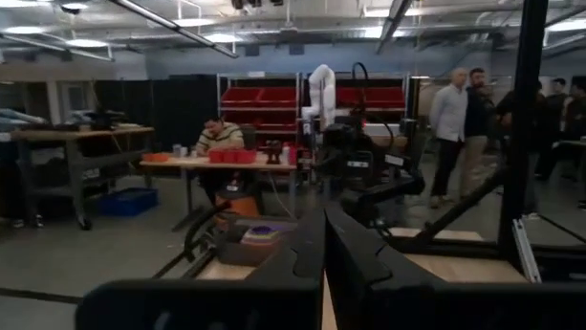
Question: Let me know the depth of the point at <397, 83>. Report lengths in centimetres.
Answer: 475 cm

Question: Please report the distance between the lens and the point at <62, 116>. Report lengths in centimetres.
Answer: 450 cm

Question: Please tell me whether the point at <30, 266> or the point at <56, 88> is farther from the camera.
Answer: the point at <56, 88>

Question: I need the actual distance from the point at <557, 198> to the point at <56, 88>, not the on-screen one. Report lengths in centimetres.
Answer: 707 cm

